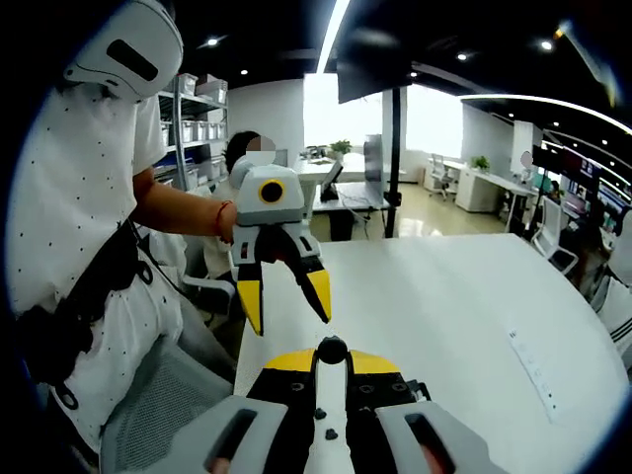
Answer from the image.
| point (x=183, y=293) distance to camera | 31.4 cm. |
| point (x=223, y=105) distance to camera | 216.2 cm. |
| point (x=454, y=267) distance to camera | 56.8 cm. |
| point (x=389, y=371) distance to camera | 8.0 cm. |
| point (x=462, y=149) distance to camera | 385.9 cm. |
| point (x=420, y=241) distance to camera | 71.0 cm. |
